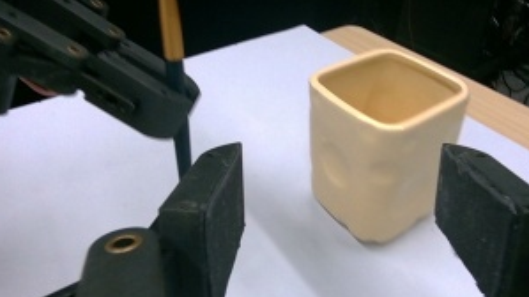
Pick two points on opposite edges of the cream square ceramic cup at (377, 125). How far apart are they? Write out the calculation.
True size ≈ 12.8 cm
Opposite edges: (345, 223), (402, 54)
Size in the image = √((402 − 345)² + (223 − 54)²) = 178 px
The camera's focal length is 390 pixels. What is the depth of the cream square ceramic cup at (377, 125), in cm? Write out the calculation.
Distance = focal length × true size / size in the image = 390 × 12.8 / 178 = 28.0 cm
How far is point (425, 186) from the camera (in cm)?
26.2
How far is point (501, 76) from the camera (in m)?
1.687
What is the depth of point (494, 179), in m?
0.082
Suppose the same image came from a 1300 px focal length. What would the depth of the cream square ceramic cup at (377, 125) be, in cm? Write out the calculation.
Distance = focal length × true size / size in the image = 1300 × 12.8 / 178 = 93.5 cm
